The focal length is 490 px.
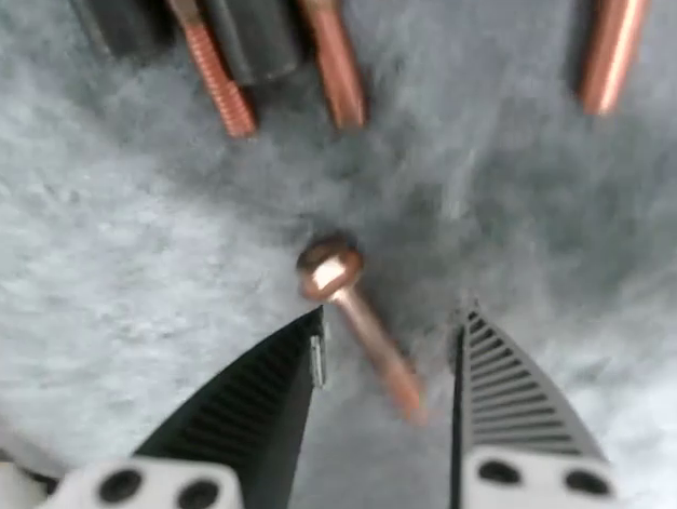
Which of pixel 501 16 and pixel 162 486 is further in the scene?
pixel 501 16

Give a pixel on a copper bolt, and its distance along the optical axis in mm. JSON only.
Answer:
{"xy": [357, 316], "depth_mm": 141}

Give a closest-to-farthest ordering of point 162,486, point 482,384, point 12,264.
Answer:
point 162,486 → point 482,384 → point 12,264

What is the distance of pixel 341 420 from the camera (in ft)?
0.556

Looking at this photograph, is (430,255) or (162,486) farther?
(430,255)

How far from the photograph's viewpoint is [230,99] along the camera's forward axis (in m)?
0.114

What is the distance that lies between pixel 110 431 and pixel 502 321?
149 millimetres

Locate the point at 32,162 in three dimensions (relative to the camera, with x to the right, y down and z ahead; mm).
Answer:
(-84, -25, 135)

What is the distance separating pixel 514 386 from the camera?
0.092 m

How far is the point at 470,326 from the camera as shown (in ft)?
0.369

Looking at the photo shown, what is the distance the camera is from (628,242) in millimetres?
125

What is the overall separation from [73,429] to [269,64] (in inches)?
6.41

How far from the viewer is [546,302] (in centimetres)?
13.6

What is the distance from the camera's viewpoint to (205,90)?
119 mm

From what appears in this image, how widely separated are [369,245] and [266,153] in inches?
1.46

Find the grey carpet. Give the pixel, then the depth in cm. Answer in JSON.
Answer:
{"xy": [126, 265], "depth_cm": 14.8}

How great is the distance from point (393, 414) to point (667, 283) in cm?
9.0

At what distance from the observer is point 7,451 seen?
0.659 ft

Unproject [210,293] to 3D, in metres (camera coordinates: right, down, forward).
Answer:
(-0.039, 0.012, 0.149)
